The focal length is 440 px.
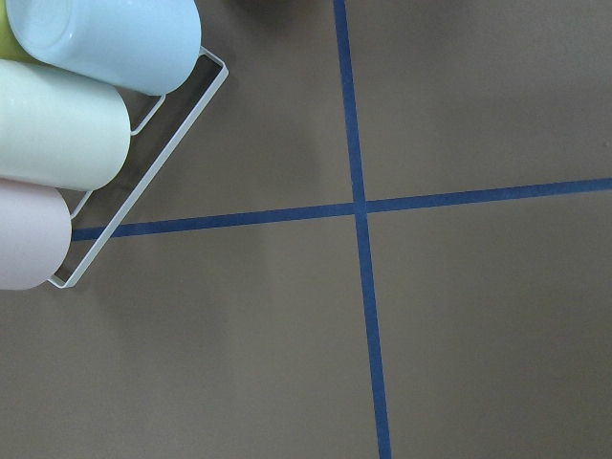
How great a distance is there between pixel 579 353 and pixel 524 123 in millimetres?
191

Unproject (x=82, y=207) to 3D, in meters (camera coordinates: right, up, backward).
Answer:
(-0.187, 0.020, -0.371)

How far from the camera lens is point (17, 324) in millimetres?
369

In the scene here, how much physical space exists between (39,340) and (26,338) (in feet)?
0.039

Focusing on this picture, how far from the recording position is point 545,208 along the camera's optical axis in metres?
0.361

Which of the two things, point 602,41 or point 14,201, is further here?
point 602,41

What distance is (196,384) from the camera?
362 millimetres

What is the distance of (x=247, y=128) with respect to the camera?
372mm

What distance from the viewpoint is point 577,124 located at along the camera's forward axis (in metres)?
0.365

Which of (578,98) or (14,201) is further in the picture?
(578,98)

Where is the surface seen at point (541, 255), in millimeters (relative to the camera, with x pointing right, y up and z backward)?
(190, -19, -359)

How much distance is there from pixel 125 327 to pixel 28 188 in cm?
14.8

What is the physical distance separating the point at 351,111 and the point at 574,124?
0.183 meters

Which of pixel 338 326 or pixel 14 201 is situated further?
pixel 338 326

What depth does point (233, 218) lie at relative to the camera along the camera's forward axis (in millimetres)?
369

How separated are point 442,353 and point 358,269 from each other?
95 mm

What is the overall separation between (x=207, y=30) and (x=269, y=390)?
306mm

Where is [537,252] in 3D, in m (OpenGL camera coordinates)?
(0.187, -0.017, -0.360)

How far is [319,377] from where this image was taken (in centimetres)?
36.0

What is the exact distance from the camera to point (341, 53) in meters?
0.373

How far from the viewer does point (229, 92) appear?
37.4 centimetres
